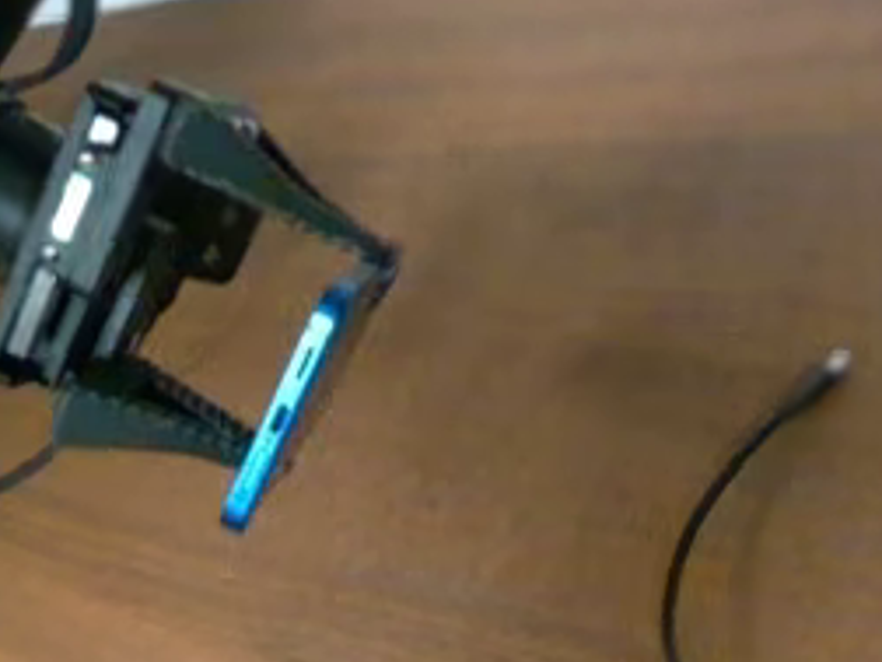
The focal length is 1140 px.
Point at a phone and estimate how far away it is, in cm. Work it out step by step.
Position in the image: (351, 299)
Endpoints: (235, 526), (357, 282)
Size in the image = sqrt((357 - 235)**2 + (526 - 282)**2) = 273 px
Physical size ~ 8.7 cm
Distance = focal length * physical size / size in the image = 1140 * 8.7 / 273 = 36.3 cm
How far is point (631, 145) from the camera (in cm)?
51.9
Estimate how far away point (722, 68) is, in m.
0.509
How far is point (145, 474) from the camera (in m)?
0.613
